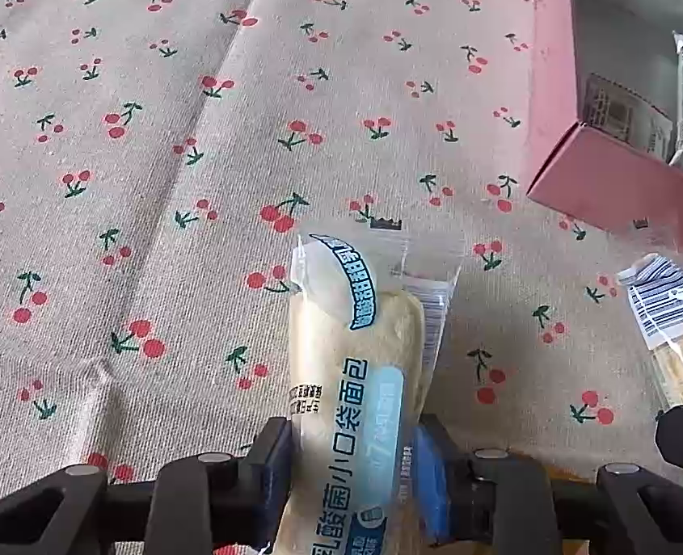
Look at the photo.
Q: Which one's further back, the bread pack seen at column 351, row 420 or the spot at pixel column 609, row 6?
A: My answer is the spot at pixel column 609, row 6.
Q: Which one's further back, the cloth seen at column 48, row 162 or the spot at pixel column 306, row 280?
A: My answer is the cloth seen at column 48, row 162.
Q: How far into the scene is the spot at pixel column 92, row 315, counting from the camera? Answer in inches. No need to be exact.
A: 7 in.
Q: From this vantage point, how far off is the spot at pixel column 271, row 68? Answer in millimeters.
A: Approximately 242 mm.
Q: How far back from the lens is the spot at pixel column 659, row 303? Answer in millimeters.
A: Somewhere near 187 mm.
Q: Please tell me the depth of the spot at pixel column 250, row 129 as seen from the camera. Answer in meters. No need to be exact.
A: It's 0.22 m away.
